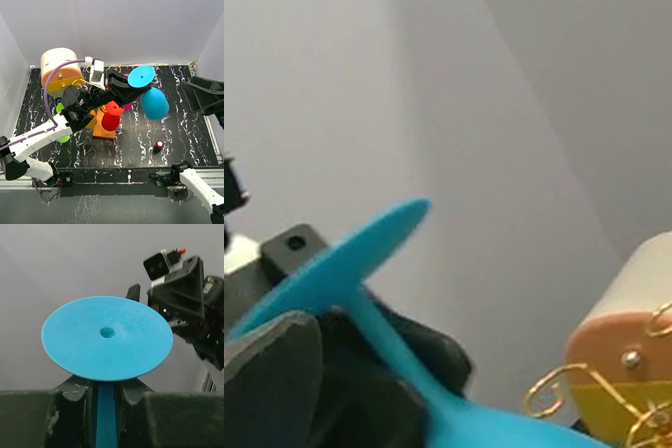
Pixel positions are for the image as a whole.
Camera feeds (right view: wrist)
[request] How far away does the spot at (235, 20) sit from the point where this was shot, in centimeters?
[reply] 93.4 cm
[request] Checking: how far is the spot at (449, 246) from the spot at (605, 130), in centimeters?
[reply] 26.3 cm
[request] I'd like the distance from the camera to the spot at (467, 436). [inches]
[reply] 9.2 in
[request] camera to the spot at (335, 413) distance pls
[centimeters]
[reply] 26.7 cm
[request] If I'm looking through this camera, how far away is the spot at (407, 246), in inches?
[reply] 40.9 in
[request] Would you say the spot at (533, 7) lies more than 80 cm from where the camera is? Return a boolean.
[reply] True
